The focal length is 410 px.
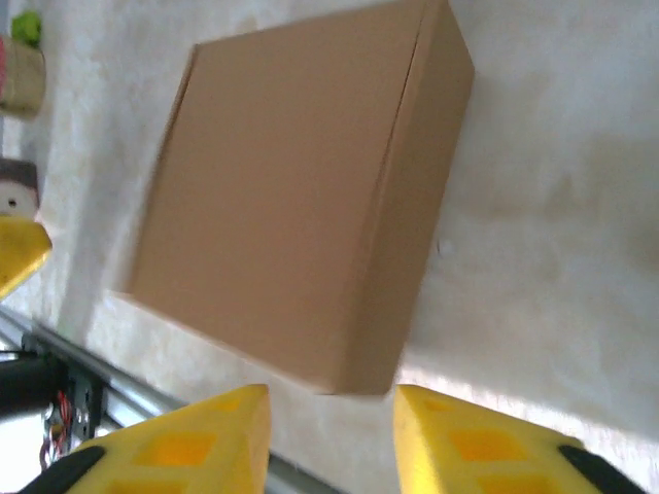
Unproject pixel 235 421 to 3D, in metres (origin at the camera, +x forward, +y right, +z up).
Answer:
(0.072, -0.017, -0.031)

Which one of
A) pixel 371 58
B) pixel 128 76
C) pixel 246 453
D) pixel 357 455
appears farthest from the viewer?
pixel 128 76

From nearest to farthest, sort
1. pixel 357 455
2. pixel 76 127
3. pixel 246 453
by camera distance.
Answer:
pixel 246 453 < pixel 357 455 < pixel 76 127

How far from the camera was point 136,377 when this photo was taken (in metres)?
0.361

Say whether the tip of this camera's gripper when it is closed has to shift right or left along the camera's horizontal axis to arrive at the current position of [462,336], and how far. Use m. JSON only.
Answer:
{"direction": "right", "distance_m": 0.062}

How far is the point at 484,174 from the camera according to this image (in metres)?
0.185

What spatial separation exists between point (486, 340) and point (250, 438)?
0.137 metres

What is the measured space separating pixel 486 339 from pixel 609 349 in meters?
0.046

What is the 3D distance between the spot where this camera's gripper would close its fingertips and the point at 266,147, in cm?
11.6

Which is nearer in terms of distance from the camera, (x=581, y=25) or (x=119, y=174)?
(x=581, y=25)

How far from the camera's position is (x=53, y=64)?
483mm

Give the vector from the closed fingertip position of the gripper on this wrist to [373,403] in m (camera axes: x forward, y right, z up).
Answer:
(0.124, 0.023, -0.047)

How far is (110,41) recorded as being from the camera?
0.398 meters

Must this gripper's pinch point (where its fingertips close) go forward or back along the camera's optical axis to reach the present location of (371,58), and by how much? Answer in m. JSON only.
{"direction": "forward", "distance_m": 0.053}

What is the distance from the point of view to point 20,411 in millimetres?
406

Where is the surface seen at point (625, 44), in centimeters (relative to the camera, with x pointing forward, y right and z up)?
(15.5, 11.4, 8.0)

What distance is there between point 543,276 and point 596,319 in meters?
0.025

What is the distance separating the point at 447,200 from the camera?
195 mm

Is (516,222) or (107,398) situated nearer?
(516,222)

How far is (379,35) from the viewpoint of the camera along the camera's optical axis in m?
0.145

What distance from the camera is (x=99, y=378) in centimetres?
39.8

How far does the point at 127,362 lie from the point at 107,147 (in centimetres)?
21.0

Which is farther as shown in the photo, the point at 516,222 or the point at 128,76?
the point at 128,76

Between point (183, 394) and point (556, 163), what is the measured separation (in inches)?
11.79

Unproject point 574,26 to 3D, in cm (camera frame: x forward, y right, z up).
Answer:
(16.5, 10.0, 9.3)

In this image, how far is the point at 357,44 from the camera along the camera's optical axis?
15.0 centimetres

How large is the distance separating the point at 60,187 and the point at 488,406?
0.498m
